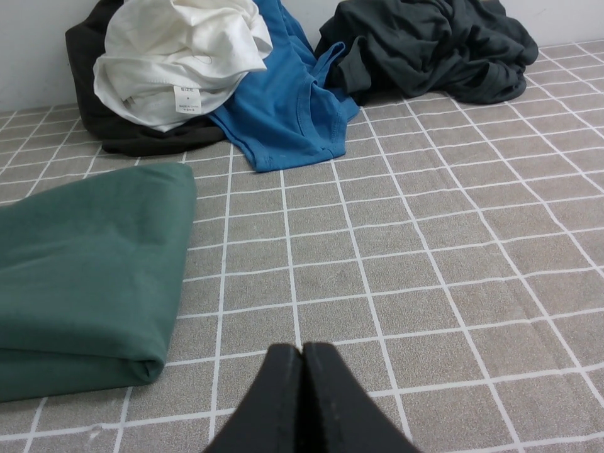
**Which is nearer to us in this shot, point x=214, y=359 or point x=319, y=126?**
Point x=214, y=359

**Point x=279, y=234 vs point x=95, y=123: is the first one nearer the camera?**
Yes

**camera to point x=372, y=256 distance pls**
0.418 meters

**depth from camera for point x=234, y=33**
0.580 meters

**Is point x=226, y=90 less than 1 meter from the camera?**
Yes

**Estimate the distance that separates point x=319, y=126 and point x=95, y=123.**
0.252 meters

